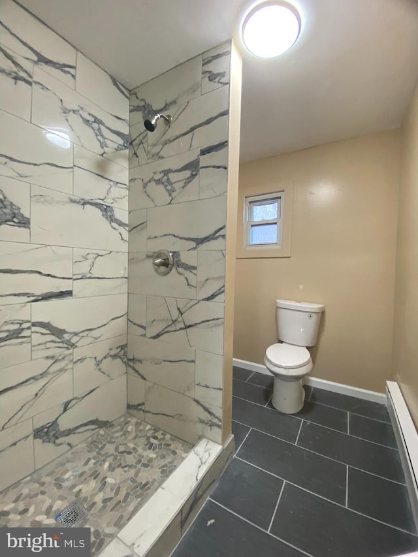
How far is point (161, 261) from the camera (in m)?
1.353
